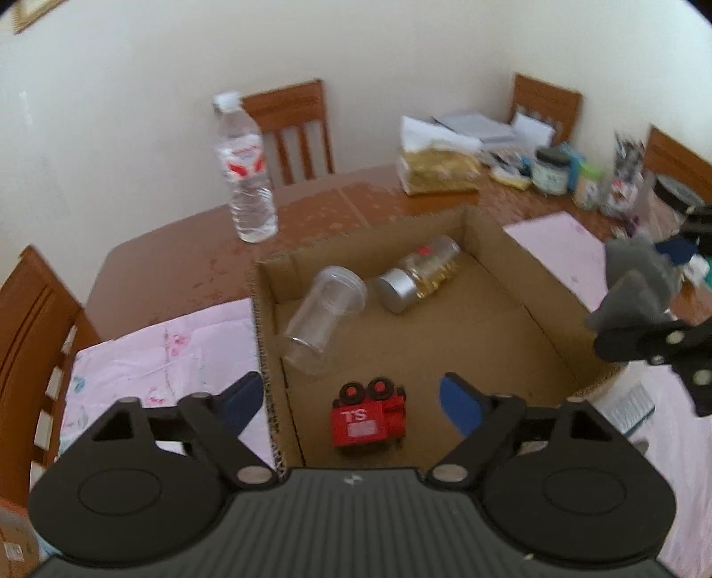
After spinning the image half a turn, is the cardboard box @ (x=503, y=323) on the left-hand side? yes
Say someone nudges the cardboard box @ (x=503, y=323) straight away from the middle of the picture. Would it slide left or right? right
